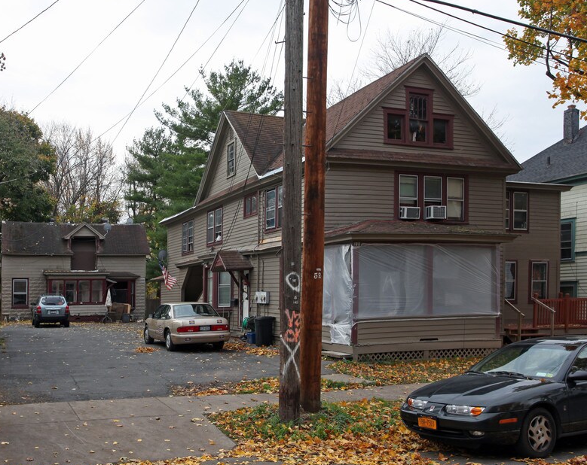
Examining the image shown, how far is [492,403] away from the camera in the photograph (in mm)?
8342

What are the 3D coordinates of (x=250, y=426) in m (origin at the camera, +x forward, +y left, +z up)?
(10.13, 0.65, -2.94)

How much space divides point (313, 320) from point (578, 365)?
12.3ft

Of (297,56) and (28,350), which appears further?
(28,350)

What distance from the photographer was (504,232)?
2400 cm

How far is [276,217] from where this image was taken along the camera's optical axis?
2369 cm

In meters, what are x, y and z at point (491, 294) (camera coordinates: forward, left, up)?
(20.20, -5.91, -1.86)

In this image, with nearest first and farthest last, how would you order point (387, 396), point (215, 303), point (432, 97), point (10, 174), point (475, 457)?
point (475, 457) → point (387, 396) → point (432, 97) → point (215, 303) → point (10, 174)

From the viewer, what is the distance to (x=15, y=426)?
390 inches

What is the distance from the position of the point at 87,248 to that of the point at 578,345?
1507 inches

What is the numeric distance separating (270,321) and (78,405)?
1089cm

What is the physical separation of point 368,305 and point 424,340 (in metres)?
2.09

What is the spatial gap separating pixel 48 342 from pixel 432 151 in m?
14.9

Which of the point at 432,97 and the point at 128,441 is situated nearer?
the point at 128,441

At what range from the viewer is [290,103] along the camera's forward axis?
991 cm

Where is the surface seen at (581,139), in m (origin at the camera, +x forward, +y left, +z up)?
(32.00, -13.52, 4.37)

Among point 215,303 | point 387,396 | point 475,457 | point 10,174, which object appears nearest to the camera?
point 475,457

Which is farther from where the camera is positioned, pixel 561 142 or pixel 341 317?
pixel 561 142

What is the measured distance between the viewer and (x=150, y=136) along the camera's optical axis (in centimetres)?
5950

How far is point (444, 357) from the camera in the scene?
64.0 feet

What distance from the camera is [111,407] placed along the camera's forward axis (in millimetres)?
11459

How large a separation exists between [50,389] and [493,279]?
13.0 meters

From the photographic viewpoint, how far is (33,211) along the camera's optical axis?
46.2 m
